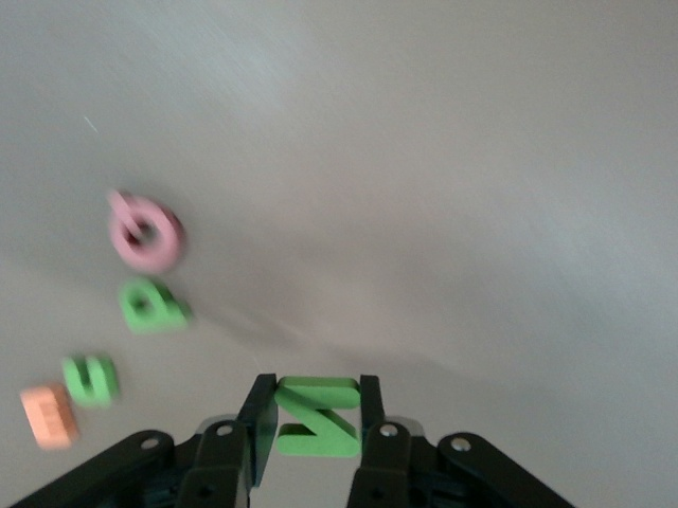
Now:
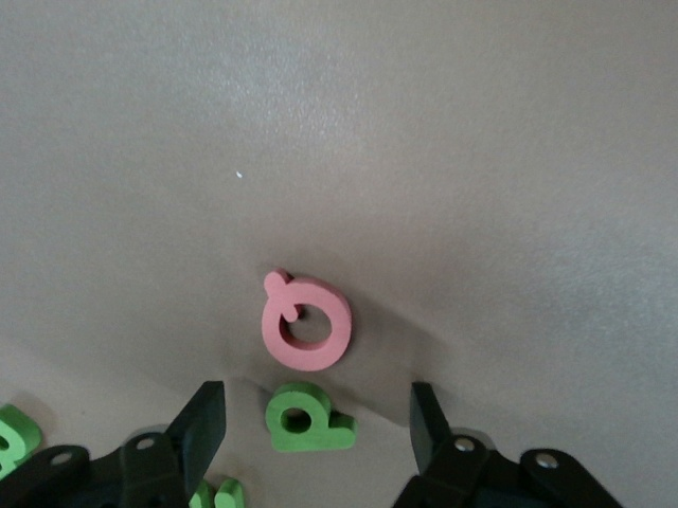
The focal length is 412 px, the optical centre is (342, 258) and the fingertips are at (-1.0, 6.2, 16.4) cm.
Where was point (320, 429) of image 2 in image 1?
[161, 314]
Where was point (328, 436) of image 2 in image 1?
[166, 319]
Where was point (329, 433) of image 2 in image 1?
[168, 318]
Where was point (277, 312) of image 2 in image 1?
[120, 223]
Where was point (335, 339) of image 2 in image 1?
[166, 248]
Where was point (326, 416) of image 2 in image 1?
[165, 305]
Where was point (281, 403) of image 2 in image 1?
[131, 294]
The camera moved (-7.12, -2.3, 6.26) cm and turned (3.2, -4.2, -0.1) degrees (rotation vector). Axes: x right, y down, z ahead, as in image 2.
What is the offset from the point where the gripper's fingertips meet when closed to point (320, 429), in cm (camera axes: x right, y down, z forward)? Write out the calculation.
In image 1: (161, 314)
Lens distortion: small
Corrected for the turn = (161, 314) rotated by (-3.2, 4.2, 0.1) degrees = (194, 335)
Parallax in x = 194 - 320 = -126 px
Pixels from centre = 194 - 342 = -148 px
Depth = (focal length * move right - pixels from centre * move ahead) / parallax = (412 * (-7.12) - (-148) * 6.26) / (-126) = (-2933.44 - (-926.48)) / (-126) = -2006.96 / (-126) = 15.9 cm
Right of the camera = (x - centre x) * depth / focal length = (320 - 342) * 15.9 / 412 = -0.8 cm
Down from the camera = (y - centre y) * depth / focal length = (429 - 258) * 15.9 / 412 = 6.6 cm
Offset = (right, down, depth) - fingertips = (-0.8, 6.6, 15.9) - (-1.0, 6.2, 16.4) = (0.2, 0.4, -0.5) cm
Between the fingers? yes
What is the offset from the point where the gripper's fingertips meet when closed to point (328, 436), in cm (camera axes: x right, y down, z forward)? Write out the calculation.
In image 1: (166, 319)
Lens distortion: small
Corrected for the turn = (166, 319) rotated by (-3.2, 4.2, 0.1) degrees = (199, 340)
Parallax in x = 199 - 328 = -129 px
Pixels from centre = 199 - 342 = -143 px
Depth = (focal length * move right - pixels from centre * move ahead) / parallax = (412 * (-7.12) - (-143) * 6.26) / (-129) = (-2933.44 - (-895.18)) / (-129) = -2038.26 / (-129) = 15.8 cm
Right of the camera = (x - centre x) * depth / focal length = (328 - 342) * 15.8 / 412 = -0.5 cm
Down from the camera = (y - centre y) * depth / focal length = (436 - 258) * 15.8 / 412 = 6.8 cm
Offset = (right, down, depth) - fingertips = (-0.5, 6.8, 15.8) - (-1.0, 6.2, 16.4) = (0.5, 0.6, -0.6) cm
Between the fingers? yes
